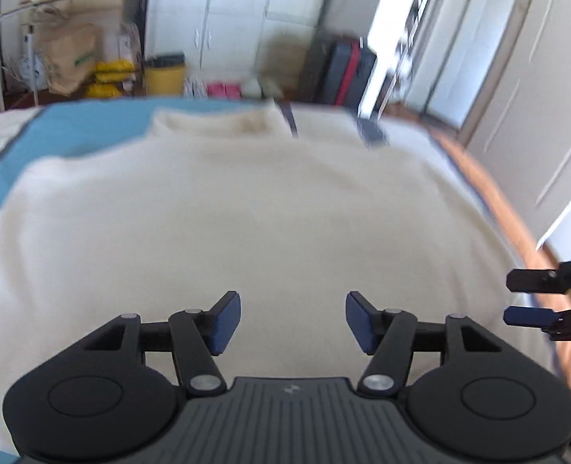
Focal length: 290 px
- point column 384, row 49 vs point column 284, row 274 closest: point column 284, row 274
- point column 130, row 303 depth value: 20 centimeters
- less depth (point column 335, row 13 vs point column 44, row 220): point column 44, row 220
